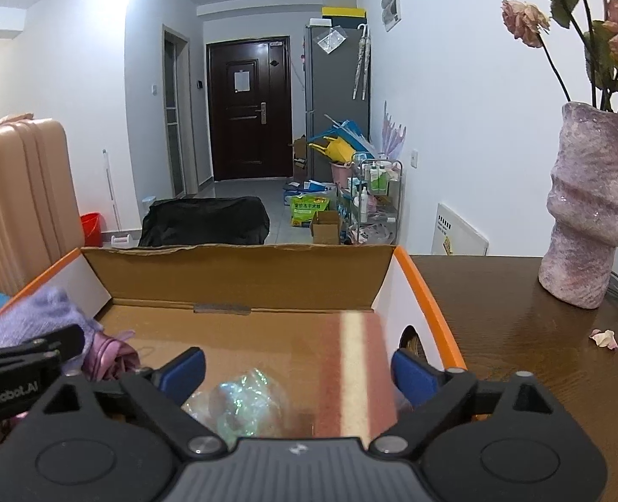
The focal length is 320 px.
(1) i need the depth for the surface at column 371, row 92
(Unit: meters)
Solution: The depth is 2.46 m.
(2) For this image, determine the depth of the surface at column 155, row 182. (Unit: meters)
Solution: 2.75 m or so.
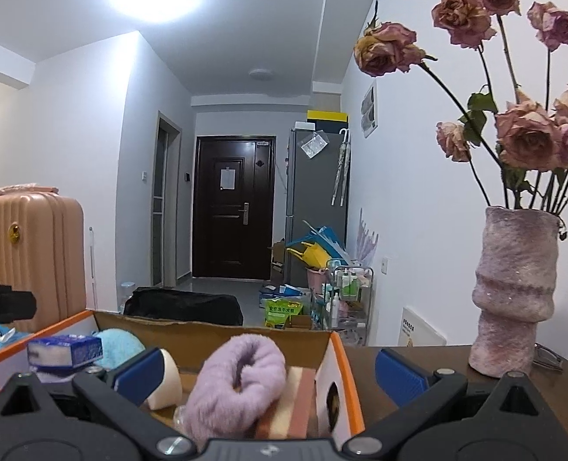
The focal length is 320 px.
(3) i need the depth for the surface at column 275, row 47
(Unit: meters)
Solution: The depth is 3.01 m.
(4) For this image, determine the depth of the surface at column 499, row 135. (Unit: meters)
Solution: 0.26 m or so.
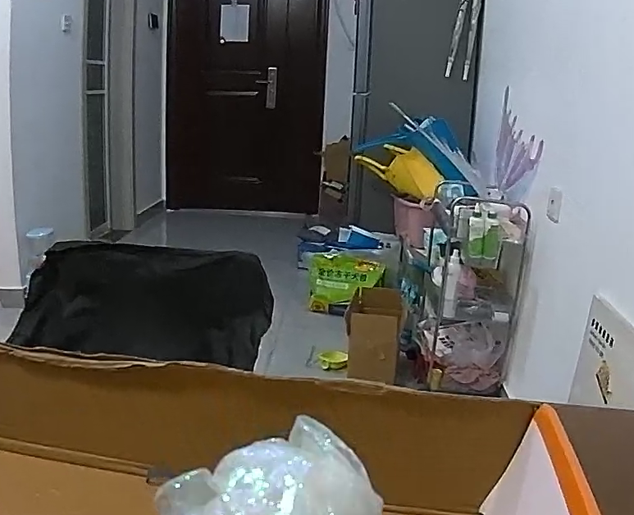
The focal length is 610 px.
(5) i need the depth for the surface at column 335, row 512
(Unit: meters)
Solution: The depth is 0.11 m.
(6) For this image, determine the depth of the surface at column 48, row 284. (Unit: meters)
Solution: 1.13 m or so.
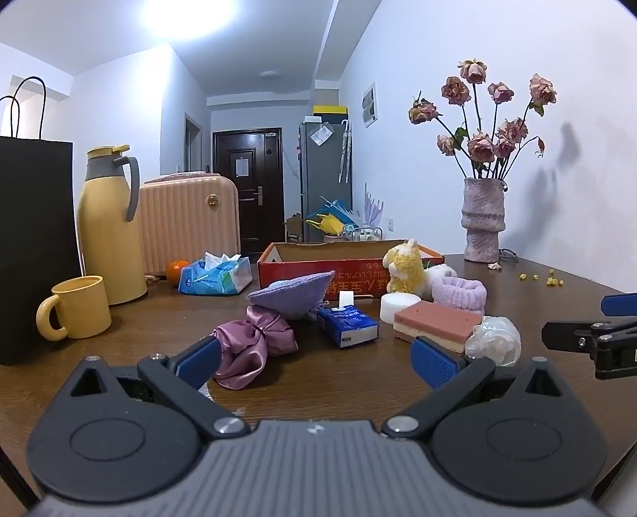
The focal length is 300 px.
(7) i need the depth for the surface at column 204, row 169
(Unit: meters)
Solution: The depth is 4.27 m.
(8) For this image, determine the depth of the surface at column 155, row 242. (Unit: meters)
Solution: 0.64 m or so.
